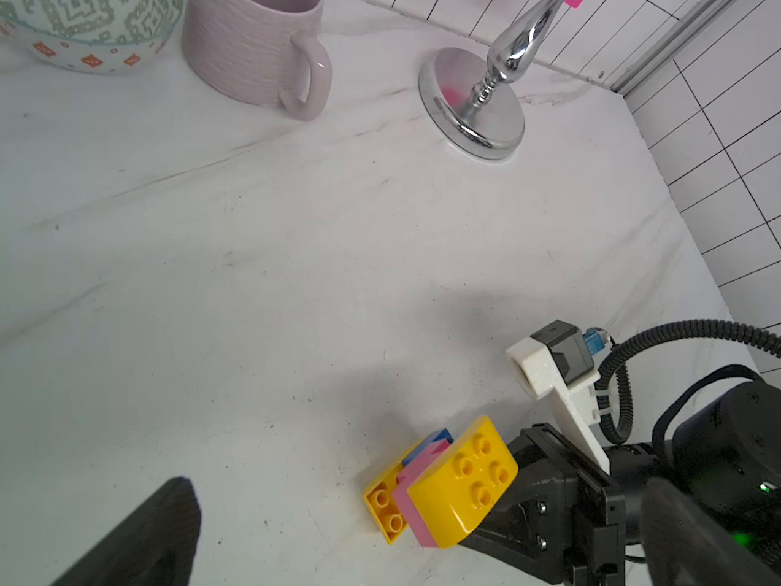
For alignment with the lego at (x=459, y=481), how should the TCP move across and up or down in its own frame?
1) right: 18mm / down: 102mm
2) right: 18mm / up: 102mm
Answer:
1
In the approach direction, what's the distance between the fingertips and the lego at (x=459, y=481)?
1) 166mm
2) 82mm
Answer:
2
